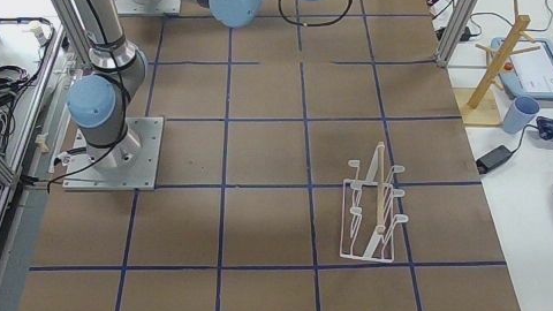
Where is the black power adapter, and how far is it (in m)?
(497, 156), 1.290 m
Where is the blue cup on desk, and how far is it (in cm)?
(522, 110), 129.8 cm
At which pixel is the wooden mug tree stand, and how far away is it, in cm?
(480, 106), 140.1 cm
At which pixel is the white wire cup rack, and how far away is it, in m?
(368, 220), 1.118 m
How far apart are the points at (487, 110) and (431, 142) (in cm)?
30.8
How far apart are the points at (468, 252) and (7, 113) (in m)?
2.19
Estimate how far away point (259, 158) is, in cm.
122.7
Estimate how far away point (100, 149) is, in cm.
113.7
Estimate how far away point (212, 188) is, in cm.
117.8
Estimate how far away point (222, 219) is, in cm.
112.7
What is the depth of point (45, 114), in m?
2.30
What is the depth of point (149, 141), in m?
1.24
